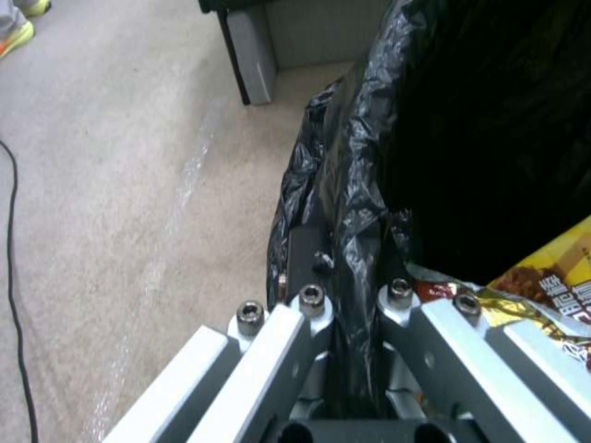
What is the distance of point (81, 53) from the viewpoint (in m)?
1.021

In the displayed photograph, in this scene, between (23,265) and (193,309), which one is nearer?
(193,309)

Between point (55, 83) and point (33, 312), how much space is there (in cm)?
71.6

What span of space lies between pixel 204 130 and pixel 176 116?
0.105m

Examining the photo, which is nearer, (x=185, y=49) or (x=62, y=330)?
(x=62, y=330)

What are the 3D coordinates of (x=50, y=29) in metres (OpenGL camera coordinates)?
(-1.011, 0.606, -1.214)

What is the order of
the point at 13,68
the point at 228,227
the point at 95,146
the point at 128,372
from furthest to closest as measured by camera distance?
the point at 13,68
the point at 95,146
the point at 228,227
the point at 128,372

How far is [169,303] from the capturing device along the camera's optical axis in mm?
450

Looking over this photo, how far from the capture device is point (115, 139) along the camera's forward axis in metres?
0.709

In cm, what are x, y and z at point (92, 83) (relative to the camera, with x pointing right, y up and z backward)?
(-61.0, 31.9, -88.7)

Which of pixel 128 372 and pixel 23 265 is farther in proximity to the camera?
pixel 23 265

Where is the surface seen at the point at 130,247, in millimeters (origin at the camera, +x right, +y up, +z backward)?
(-290, -31, -524)

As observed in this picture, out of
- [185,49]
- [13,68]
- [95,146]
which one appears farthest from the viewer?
[13,68]

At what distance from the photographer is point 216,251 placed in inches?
18.92

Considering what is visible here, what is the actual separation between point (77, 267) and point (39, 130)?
0.491m

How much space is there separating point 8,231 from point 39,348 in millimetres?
292

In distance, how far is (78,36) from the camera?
111.5cm

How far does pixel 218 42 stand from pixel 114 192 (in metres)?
0.455

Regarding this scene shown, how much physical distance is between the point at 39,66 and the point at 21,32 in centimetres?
24.2

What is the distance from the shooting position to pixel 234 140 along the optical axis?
614mm

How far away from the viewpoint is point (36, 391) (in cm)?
42.3

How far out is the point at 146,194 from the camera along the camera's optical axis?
58.6 centimetres

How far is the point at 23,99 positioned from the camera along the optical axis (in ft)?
3.019
